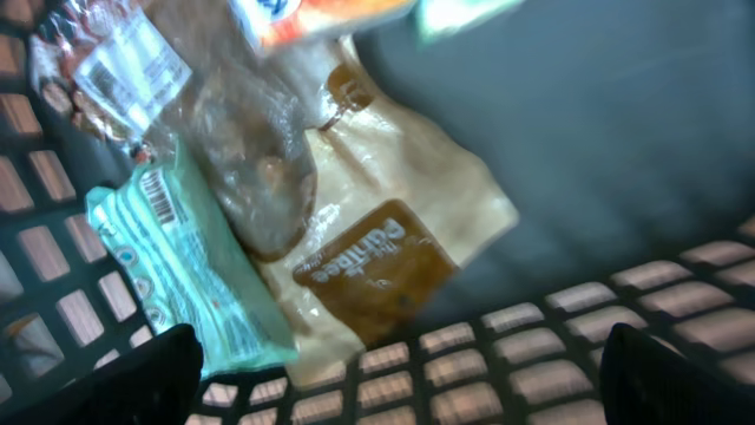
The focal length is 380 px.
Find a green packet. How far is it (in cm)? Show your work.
Location: (156, 218)
Opposite edges: (132, 176), (244, 370)
Size in the image = √((244 − 132)² + (370 − 176)²) = 224 px
Real size ≈ 11.3 cm
Depth = focal length × real size ÷ size in the image = 380 × 11.3 ÷ 224 = 19.2 cm
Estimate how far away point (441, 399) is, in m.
0.170
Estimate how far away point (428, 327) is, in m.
0.222
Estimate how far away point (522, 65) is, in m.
0.195
